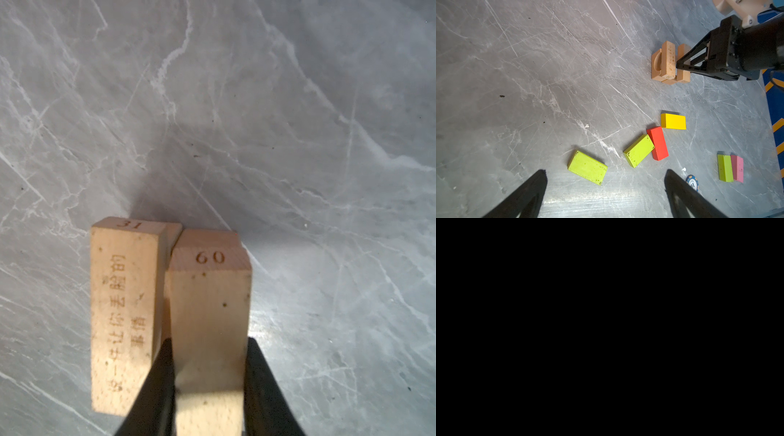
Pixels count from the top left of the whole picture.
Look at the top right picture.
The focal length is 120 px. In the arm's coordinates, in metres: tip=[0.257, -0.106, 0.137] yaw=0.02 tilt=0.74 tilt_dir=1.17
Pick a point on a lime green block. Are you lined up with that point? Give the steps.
Lime green block: pixel (587, 167)
Spot straight below the gripper: (580, 154)
Gap right in the image ≈ 0.013 m
Gap up in the image ≈ -0.019 m
Image right, in the arm's axes = (cos(yaw), sin(yaw)) = (cos(0.02), sin(0.02)) = (1.000, 0.020)
Image up, in the arm's axes = (-sin(yaw), cos(yaw)) = (-0.020, 1.000)
Move = gap right * image right + gap up * image up = 0.013 * (1.000, 0.020) + (-0.019) * (-0.020, 1.000) = (0.013, -0.019) m
New position = tip + move = (0.257, -0.106) + (0.013, -0.019) = (0.270, -0.125) m
Length of the move = sqrt(0.013^2 + (-0.019)^2) = 0.023 m
Lined up (within 0.02 m)? 0.023 >= 0.02, so no
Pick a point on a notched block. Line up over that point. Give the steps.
Notched block: pixel (656, 63)
Spot straight below the gripper: (580, 154)
Gap right in the image ≈ 0.170 m
Gap up in the image ≈ 0.179 m
Image right, in the arm's axes = (cos(yaw), sin(yaw)) = (cos(0.02), sin(0.02)) = (1.000, 0.020)
Image up, in the arm's axes = (-sin(yaw), cos(yaw)) = (-0.020, 1.000)
Move = gap right * image right + gap up * image up = 0.170 * (1.000, 0.020) + 0.179 * (-0.020, 1.000) = (0.166, 0.182) m
New position = tip + move = (0.257, -0.106) + (0.166, 0.182) = (0.423, 0.076) m
Length of the move = sqrt(0.166^2 + 0.182^2) = 0.246 m
Lined up already (within 0.02 m)? 0.246 >= 0.02, so no
